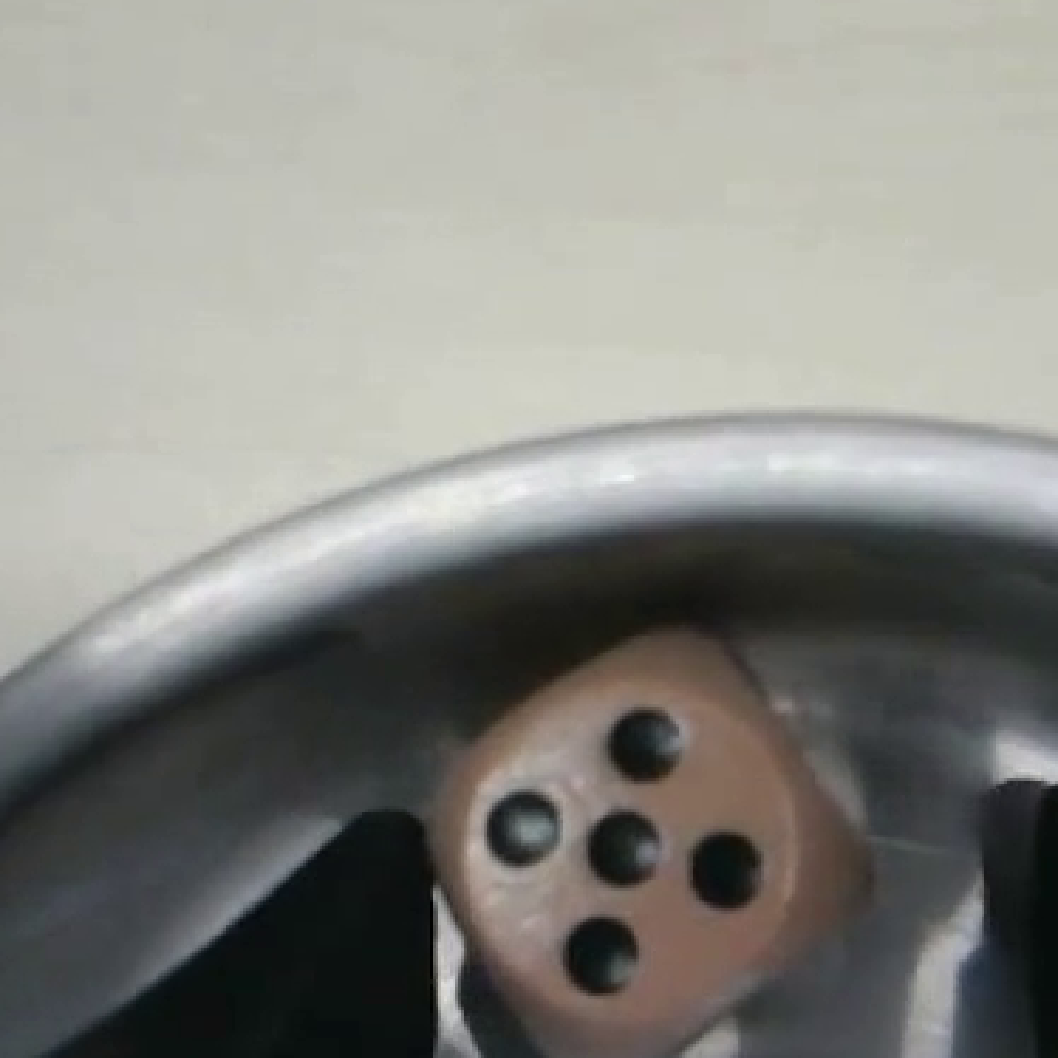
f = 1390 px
Before I do anything, I need to know how wide the die is. [centimeters]
Answer:
2.9 cm.
In this picture, how far from the camera is the die? [centimeters]
Answer:
10.8 cm.
